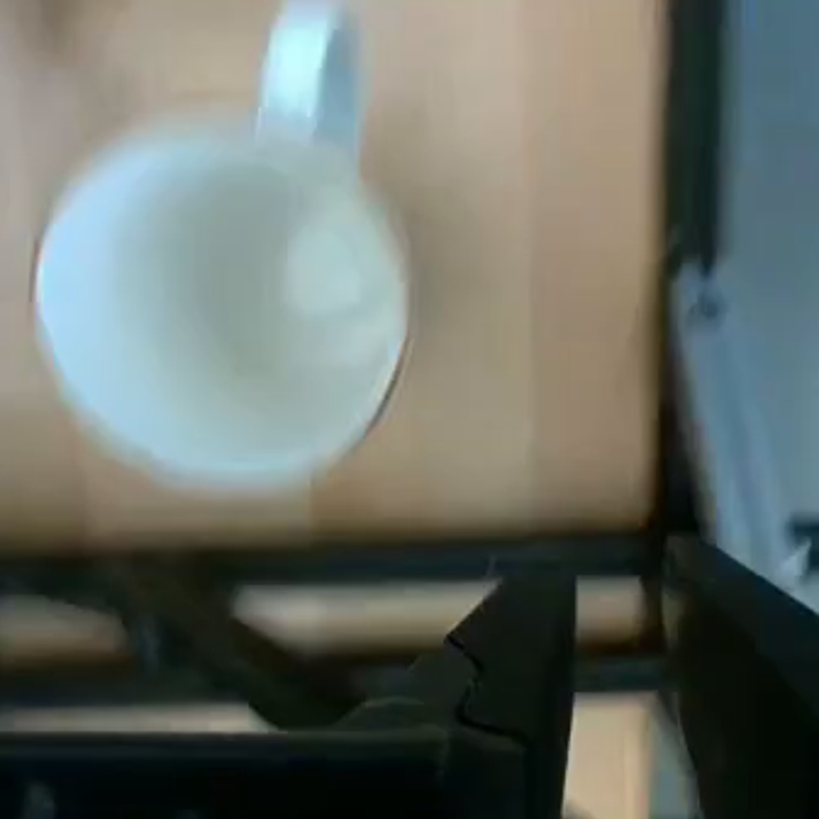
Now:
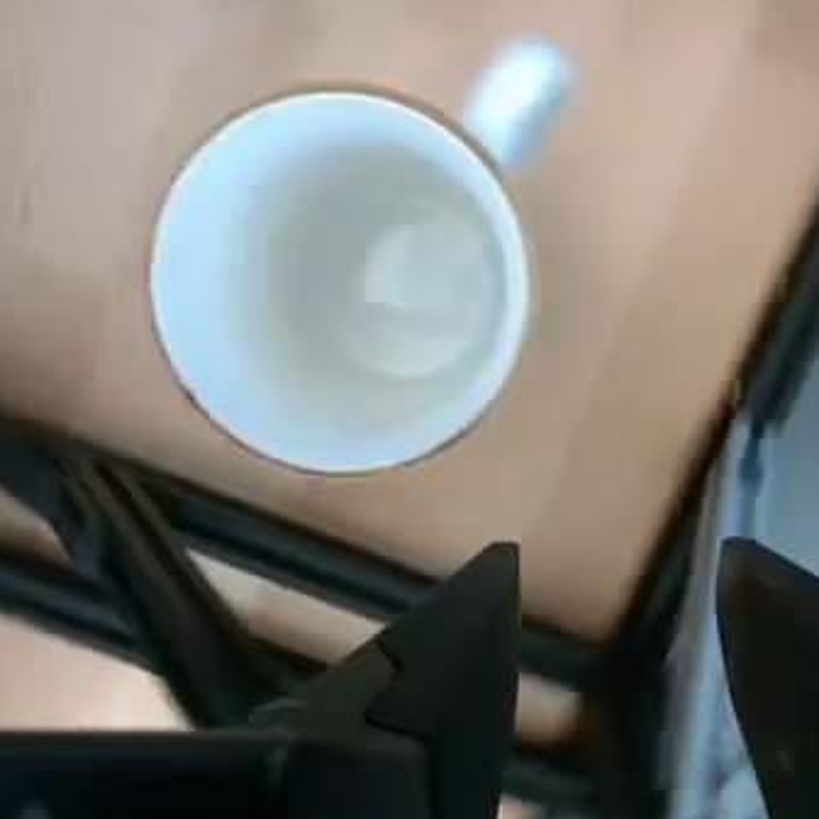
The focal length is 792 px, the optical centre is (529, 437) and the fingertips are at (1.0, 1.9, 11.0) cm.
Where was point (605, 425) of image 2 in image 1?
[556, 326]
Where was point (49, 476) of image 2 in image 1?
[94, 583]
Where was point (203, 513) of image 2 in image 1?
[246, 562]
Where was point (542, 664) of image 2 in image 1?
[593, 566]
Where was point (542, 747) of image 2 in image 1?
[623, 642]
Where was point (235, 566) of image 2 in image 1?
[292, 595]
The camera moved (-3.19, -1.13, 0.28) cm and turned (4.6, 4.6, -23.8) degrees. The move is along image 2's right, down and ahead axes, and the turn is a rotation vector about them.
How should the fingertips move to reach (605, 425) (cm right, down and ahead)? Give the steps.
Match in image 1: (556, 326)
Lens distortion: small
With the camera's turn undone = (556, 326) rotated by (-4.6, -4.6, 23.8) degrees = (523, 396)
Shift in x = 523 - 605 = -82 px
Pixels from centre = 523 - 529 = -6 px
Depth = (focal length * move right - pixels from centre * move ahead) / shift = (792 * (-3.19) - (-6) * 0.28) / (-82) = (-2526.48 - (-1.68)) / (-82) = -2524.8 / (-82) = 30.8 cm
Right of the camera = (x - centre x) * depth / focal length = (605 - 529) * 30.8 / 792 = 3.0 cm
Down from the camera = (y - centre y) * depth / focal length = (425 - 437) * 30.8 / 792 = -0.5 cm
Offset = (right, down, depth) - fingertips = (3.0, -0.5, 30.8) - (1.0, 1.9, 11.0) = (2.0, -2.4, 19.8) cm
Between the fingers? no
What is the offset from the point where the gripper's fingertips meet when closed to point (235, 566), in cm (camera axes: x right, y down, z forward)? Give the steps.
Match in image 1: (292, 595)
Lens distortion: small
With the camera's turn undone = (292, 595) rotated by (-4.6, -4.6, 23.8) degrees = (159, 538)
Shift in x = 159 - 235 = -76 px
Pixels from centre = 159 - 529 = -370 px
Depth = (focal length * move right - pixels from centre * move ahead) / shift = (792 * (-3.19) - (-370) * 0.28) / (-76) = (-2526.48 - (-103.6)) / (-76) = -2422.88 / (-76) = 31.9 cm
Right of the camera = (x - centre x) * depth / focal length = (235 - 529) * 31.9 / 792 = -11.8 cm
Down from the camera = (y - centre y) * depth / focal length = (566 - 437) * 31.9 / 792 = 5.2 cm
Offset = (right, down, depth) - fingertips = (-11.8, 5.2, 31.9) - (1.0, 1.9, 11.0) = (-12.8, 3.3, 20.9) cm
Between the fingers? no
